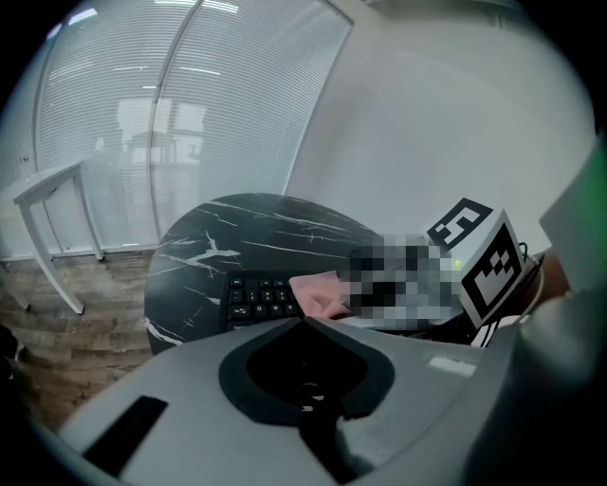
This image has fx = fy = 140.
1. distance camera point (352, 144)
A rough figure will do.
0.98 metres
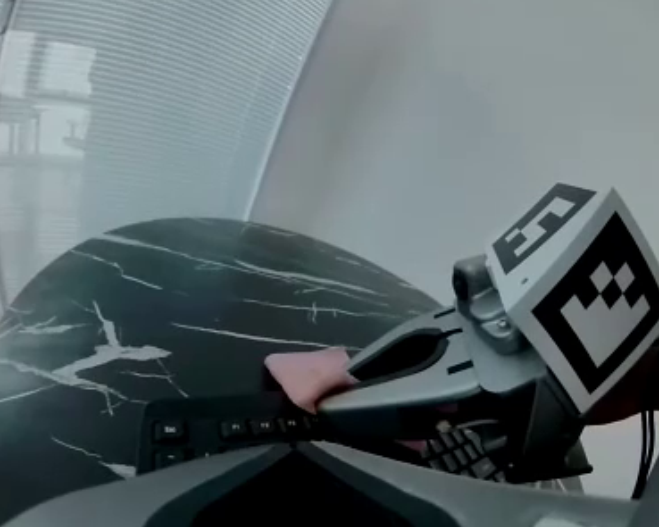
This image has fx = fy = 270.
2. distance camera point (224, 379)
A rough figure will do.
0.19 metres
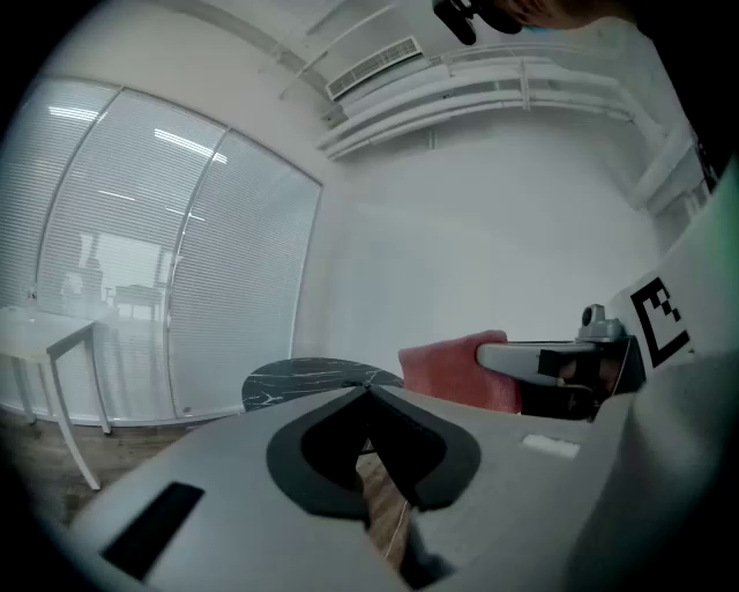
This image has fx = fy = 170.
3. distance camera point (402, 283)
A rough figure will do.
1.36 metres
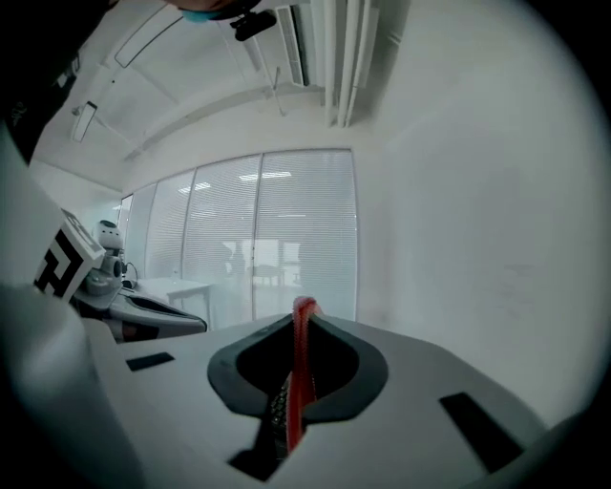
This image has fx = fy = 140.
4. distance camera point (183, 179)
A rough figure will do.
1.77 metres
